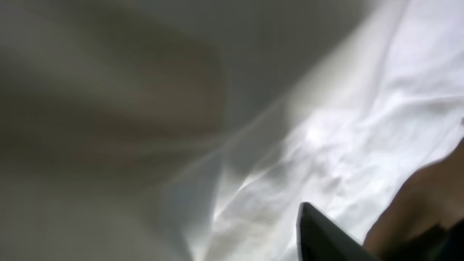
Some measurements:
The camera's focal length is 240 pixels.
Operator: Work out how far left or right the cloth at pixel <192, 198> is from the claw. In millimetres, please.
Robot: 16 mm left
